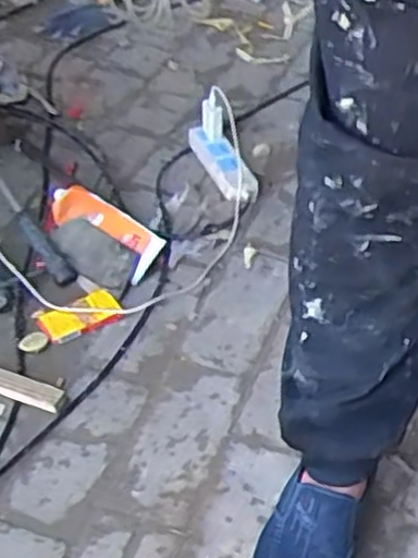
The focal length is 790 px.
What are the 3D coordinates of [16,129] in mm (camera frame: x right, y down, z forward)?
(-296, -229, 1344)

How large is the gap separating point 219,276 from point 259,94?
46.2cm

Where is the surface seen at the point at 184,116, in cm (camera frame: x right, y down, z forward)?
(-3.8, -28.1, 146.1)

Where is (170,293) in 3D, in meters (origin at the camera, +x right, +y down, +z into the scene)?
(-0.053, 0.023, 1.144)

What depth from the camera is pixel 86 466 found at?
94.3cm

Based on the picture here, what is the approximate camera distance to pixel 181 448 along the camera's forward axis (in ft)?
3.161

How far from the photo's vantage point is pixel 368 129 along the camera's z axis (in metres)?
0.579

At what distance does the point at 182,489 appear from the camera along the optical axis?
0.920 m

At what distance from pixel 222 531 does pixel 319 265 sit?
14.79 inches

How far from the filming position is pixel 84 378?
3.360ft

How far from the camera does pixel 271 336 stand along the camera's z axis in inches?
42.86

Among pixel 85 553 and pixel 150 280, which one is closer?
pixel 85 553

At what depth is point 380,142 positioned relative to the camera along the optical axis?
0.571m

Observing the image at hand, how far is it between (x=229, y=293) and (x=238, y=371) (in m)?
0.149

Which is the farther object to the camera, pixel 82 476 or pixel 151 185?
pixel 151 185

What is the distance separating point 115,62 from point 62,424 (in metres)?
0.820

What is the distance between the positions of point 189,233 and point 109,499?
441 mm

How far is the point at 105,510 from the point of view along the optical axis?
0.907 metres

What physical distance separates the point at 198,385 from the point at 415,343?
36.7 cm

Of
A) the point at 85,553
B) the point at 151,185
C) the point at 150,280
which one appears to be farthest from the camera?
the point at 151,185

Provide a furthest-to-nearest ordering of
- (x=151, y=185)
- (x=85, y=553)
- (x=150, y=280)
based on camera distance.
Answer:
(x=151, y=185), (x=150, y=280), (x=85, y=553)

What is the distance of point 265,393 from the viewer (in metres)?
1.020
